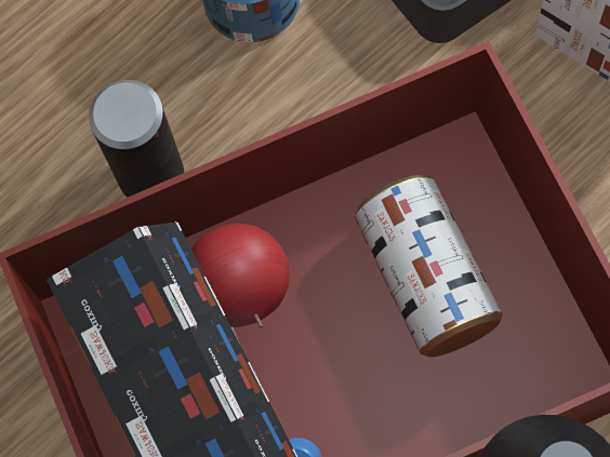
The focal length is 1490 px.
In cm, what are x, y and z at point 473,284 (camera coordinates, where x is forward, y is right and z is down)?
(107.1, 12.0, 4.0)

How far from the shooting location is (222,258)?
1.026 meters

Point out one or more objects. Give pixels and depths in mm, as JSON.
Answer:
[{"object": "can", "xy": [427, 266], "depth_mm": 1070}]

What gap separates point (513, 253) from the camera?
1139 mm

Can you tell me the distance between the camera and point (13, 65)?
3.969 feet

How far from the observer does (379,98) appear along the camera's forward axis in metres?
1.063

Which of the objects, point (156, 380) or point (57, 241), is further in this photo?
point (57, 241)

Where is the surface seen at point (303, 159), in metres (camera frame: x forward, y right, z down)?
(1.108, -0.001, -0.052)

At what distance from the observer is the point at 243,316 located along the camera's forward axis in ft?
3.412

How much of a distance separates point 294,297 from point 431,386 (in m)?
0.123

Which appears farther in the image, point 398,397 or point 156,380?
point 398,397

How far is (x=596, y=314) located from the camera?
1083 millimetres

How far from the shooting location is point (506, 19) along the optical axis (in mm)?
1202

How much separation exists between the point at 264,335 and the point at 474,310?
0.546 feet

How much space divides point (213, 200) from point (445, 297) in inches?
7.35

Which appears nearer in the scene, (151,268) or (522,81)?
(151,268)

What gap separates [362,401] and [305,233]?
138mm

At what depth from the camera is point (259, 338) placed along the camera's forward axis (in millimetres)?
1127
